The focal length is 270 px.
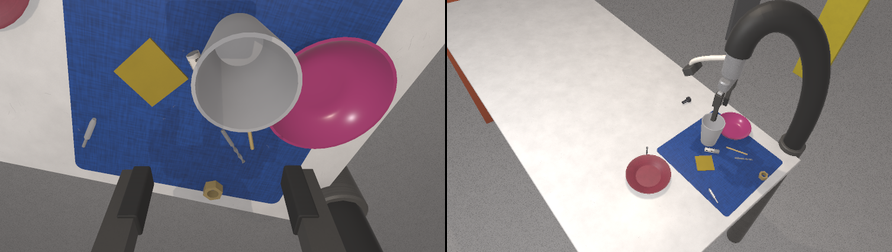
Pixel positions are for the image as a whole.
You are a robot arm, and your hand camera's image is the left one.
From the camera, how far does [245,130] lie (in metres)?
0.214

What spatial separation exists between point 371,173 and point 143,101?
1602 millimetres

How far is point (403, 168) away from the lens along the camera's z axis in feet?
5.102

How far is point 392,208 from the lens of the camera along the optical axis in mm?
1762

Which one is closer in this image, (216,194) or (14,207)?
(216,194)

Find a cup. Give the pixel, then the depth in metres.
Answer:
[245,76], 0.268 metres

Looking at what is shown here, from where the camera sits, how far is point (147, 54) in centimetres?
27.7

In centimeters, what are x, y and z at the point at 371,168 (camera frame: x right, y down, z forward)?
(84.1, 24.2, 155.4)

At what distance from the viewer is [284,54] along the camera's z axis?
0.205 m

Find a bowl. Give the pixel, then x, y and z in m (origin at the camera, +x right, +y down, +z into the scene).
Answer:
[338, 93], at (0.129, -0.036, 0.305)

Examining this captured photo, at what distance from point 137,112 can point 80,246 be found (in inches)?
86.68

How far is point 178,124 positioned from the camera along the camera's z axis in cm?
33.3

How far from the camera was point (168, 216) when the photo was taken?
1812 millimetres

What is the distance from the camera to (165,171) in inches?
14.97

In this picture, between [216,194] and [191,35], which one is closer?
[191,35]

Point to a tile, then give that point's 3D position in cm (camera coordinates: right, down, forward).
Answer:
(150, 73), at (-7.8, -5.7, 28.9)

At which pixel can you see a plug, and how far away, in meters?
(89, 131), 0.330 meters

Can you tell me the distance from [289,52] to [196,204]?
65.57 inches

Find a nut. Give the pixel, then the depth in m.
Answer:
[212, 194], 0.400 m

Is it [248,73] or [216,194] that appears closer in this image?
[248,73]

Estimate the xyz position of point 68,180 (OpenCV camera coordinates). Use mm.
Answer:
(-942, 330, 1603)

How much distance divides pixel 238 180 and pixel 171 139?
0.119m
